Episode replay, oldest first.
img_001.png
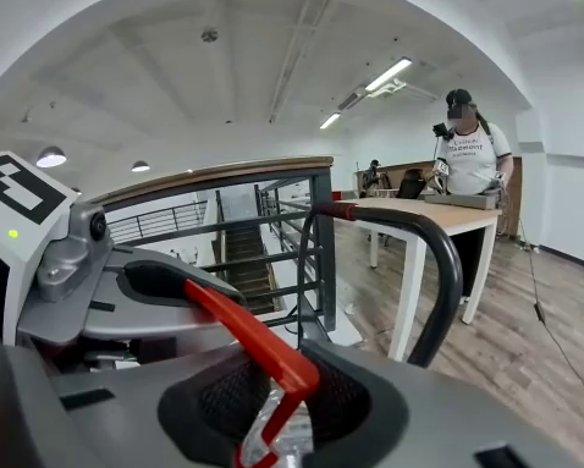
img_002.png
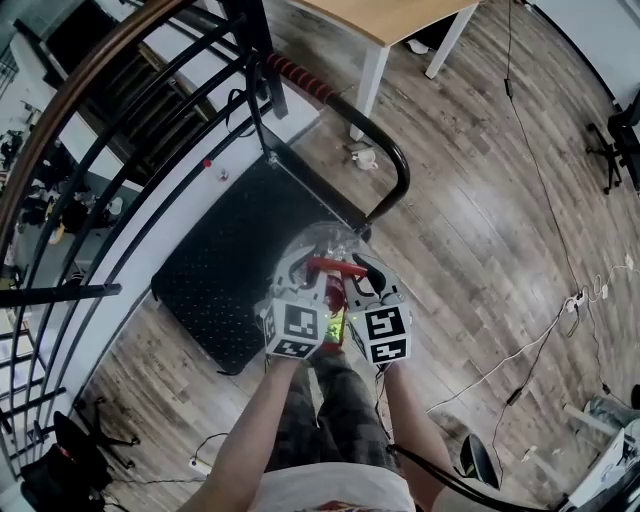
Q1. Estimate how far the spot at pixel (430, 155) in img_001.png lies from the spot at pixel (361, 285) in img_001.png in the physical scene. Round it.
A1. About 3.7 m

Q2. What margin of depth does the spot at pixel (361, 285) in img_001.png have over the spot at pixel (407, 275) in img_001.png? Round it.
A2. About 1.0 m

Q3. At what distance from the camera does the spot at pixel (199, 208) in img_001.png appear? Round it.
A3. About 6.3 m

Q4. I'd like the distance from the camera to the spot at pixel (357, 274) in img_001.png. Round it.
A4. About 1.8 m

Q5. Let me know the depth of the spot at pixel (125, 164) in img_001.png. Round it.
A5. About 4.7 m

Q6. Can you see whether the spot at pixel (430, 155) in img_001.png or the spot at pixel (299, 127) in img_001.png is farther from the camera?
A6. The spot at pixel (299, 127) in img_001.png

